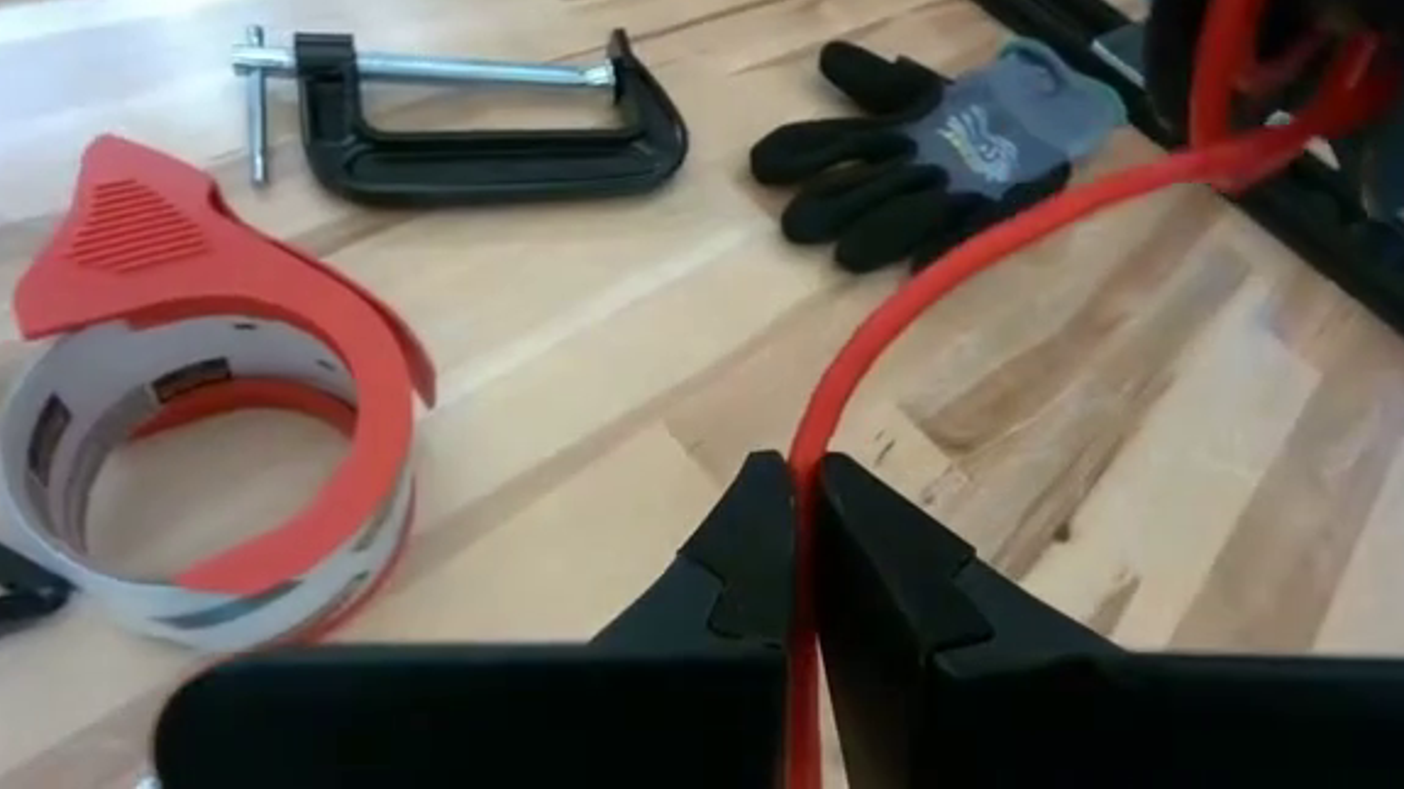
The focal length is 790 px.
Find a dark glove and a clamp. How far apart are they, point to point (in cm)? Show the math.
Dark glove: at (916, 174), depth ~ 36.0 cm
Clamp: at (401, 169), depth ~ 29.7 cm
Offset across the image ~ 21.1 cm
Depth offset = 36.0 - 29.7 = 6.3 cm
Distance = sqrt(offset across the image**2 + depth offset**2) = sqrt(21.1**2 + 6.3**2) = 22.0 cm
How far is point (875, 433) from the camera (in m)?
0.30
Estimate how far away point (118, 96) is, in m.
0.29
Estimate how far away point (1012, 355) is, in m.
0.34
